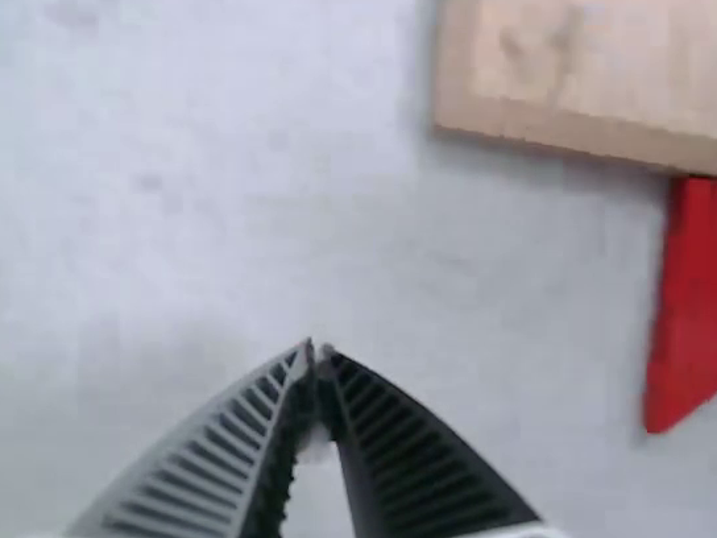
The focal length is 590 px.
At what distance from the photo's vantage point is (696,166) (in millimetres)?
161

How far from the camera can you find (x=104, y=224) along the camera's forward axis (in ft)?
0.53

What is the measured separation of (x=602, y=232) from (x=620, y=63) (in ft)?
0.15

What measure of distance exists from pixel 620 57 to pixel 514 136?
35mm

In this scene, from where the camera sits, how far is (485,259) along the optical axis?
0.536ft

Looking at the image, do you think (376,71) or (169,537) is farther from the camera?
(376,71)

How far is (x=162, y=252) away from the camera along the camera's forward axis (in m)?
0.16

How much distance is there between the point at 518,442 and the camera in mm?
165

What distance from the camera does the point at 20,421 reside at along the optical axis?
6.42 inches

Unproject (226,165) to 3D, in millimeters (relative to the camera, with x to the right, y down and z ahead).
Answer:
(-36, -28, 161)

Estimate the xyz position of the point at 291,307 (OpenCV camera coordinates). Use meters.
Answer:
(-0.018, 0.011, 0.163)

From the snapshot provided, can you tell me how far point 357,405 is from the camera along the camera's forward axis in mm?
111

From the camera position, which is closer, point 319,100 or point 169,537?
point 169,537

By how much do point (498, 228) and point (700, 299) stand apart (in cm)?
5.8

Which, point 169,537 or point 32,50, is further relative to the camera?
point 32,50

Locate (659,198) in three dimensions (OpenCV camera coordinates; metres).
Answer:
(0.082, -0.019, 0.164)

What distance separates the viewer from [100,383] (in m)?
0.16

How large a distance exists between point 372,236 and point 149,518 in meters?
0.10

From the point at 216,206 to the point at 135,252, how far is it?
2.6 cm

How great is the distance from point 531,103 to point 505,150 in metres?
0.01

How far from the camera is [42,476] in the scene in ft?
0.54
